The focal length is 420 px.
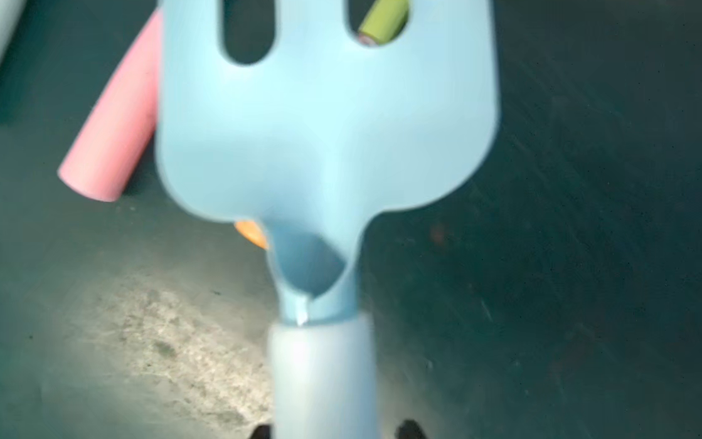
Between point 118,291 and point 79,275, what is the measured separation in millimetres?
22

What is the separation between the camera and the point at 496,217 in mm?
181

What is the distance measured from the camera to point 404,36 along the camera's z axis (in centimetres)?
8.9

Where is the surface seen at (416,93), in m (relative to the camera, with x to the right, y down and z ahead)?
(0.013, -0.024, 0.088)

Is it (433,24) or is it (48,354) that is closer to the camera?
(433,24)

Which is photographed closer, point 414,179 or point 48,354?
point 414,179

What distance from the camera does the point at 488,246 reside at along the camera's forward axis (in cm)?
18.1

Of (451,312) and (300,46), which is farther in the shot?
(451,312)

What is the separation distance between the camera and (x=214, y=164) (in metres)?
0.087

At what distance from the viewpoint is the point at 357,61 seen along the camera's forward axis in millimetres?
89

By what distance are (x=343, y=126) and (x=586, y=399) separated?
0.156 metres

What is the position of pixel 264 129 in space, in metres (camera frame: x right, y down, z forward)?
(-0.018, -0.018, 0.088)

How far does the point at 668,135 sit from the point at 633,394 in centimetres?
9.7

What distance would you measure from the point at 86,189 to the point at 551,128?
196mm

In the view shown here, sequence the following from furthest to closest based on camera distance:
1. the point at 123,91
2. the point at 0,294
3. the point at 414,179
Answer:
the point at 0,294 > the point at 123,91 > the point at 414,179

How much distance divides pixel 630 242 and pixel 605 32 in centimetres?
8.0

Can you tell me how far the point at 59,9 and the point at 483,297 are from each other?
23.7 cm

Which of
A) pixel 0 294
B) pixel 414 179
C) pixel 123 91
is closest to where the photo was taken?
pixel 414 179

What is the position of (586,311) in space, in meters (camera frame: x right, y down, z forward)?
(0.094, 0.035, 0.177)

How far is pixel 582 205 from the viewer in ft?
0.587

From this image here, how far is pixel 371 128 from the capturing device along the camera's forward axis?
0.087 m

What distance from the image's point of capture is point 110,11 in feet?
0.648

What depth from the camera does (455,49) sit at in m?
0.088
